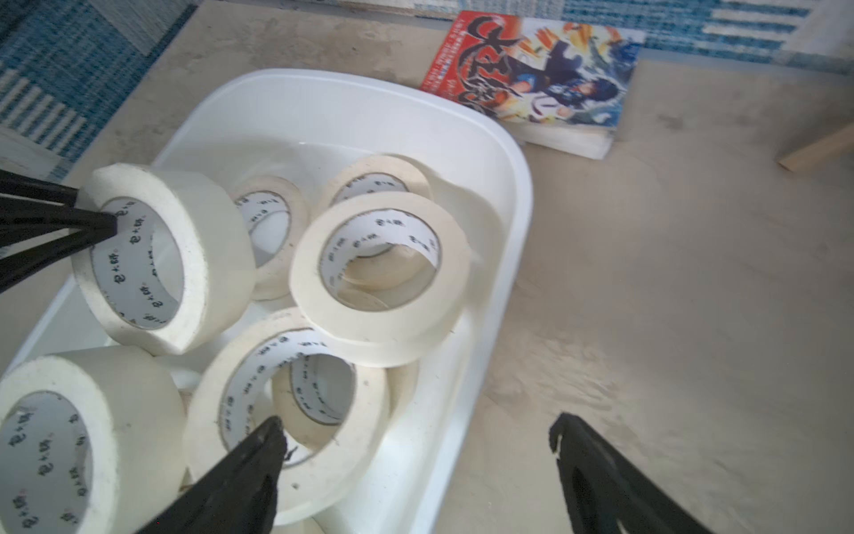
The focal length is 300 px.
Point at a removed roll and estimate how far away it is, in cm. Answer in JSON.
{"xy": [387, 338], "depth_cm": 17.3}
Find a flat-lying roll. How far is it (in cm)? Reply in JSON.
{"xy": [265, 195], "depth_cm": 32.4}
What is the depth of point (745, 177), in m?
0.258
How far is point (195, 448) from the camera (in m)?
0.167
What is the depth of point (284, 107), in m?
0.323
